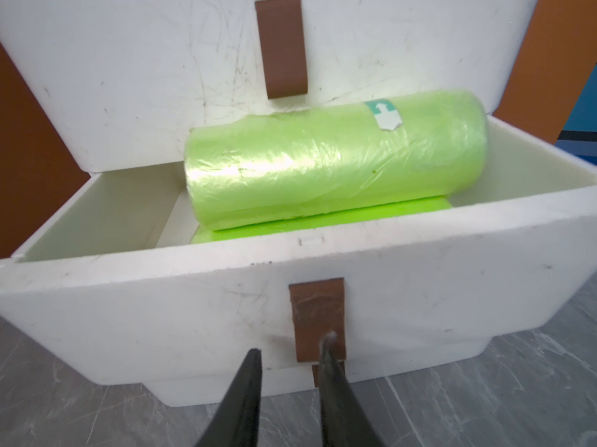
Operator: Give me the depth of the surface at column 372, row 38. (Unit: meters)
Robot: 0.125m
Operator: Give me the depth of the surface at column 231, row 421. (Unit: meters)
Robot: 0.063m
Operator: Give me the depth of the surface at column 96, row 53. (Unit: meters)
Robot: 0.112m
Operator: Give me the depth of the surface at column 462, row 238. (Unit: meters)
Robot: 0.091m
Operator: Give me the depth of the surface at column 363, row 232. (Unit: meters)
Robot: 0.094m
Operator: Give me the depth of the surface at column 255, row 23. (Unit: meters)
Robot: 0.115m
